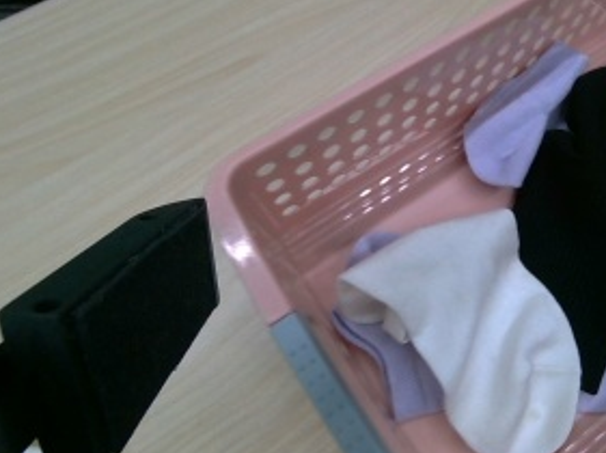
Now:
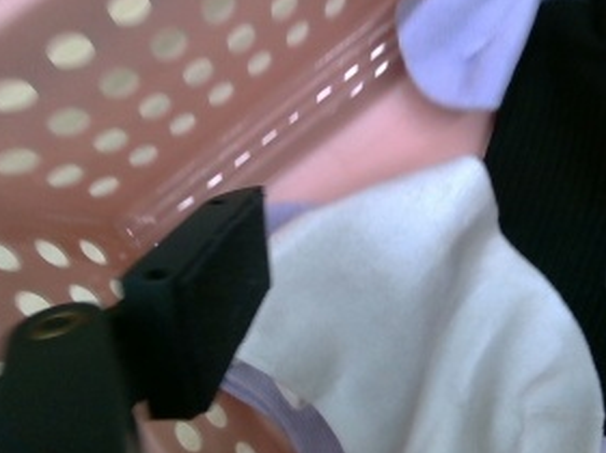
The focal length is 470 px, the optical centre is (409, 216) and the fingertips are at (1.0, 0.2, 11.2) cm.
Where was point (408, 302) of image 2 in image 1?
[471, 283]
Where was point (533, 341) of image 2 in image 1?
[538, 322]
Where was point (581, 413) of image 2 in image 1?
[566, 369]
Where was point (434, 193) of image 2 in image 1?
[487, 224]
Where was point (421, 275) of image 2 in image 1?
[479, 268]
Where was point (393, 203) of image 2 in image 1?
[465, 227]
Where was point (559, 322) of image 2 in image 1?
[553, 312]
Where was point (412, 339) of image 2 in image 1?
[471, 306]
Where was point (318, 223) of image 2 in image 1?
[424, 233]
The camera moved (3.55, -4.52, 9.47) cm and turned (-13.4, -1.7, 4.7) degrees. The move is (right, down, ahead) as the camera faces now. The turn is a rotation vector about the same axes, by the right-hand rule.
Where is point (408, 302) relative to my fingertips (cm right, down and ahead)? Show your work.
In image 1: (471, 283)
Lens distortion: small
Corrected for the turn = (471, 283) rotated by (13.4, 1.7, -4.7) degrees = (486, 167)
Shift in y = 167 - 302 = -135 px
Pixels from centre = 167 - 216 = -49 px
Depth = (focal length * move down - pixels from centre * move ahead) / shift = (470 * (-4.52) - (-49) * 9.47) / (-135) = (-2124.4 - (-464.03)) / (-135) = -1660.37 / (-135) = 12.3 cm
Right of the camera = (x - centre x) * depth / focal length = (408 - 409) * 12.3 / 470 = 0.0 cm
Down from the camera = (y - centre y) * depth / focal length = (302 - 216) * 12.3 / 470 = 2.3 cm
Offset = (right, down, depth) - fingertips = (0.0, 2.3, 12.3) - (1.0, 0.2, 11.2) = (-1.0, 2.1, 1.1) cm
Between the fingers? no
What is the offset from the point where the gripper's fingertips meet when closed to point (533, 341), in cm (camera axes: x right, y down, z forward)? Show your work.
In image 1: (538, 322)
Lens distortion: small
Corrected for the turn = (538, 322) rotated by (13.4, 1.7, -4.7) degrees = (554, 200)
Shift in y = 200 - 341 = -141 px
Pixels from centre = 200 - 216 = -16 px
Depth = (focal length * move down - pixels from centre * move ahead) / shift = (470 * (-4.52) - (-16) * 9.47) / (-141) = (-2124.4 - (-151.52)) / (-141) = -1972.88 / (-141) = 14.0 cm
Right of the camera = (x - centre x) * depth / focal length = (533 - 409) * 14.0 / 470 = 3.7 cm
Down from the camera = (y - centre y) * depth / focal length = (341 - 216) * 14.0 / 470 = 3.7 cm
Offset = (right, down, depth) - fingertips = (3.7, 3.7, 14.0) - (1.0, 0.2, 11.2) = (2.7, 3.5, 2.8) cm
Between the fingers? no
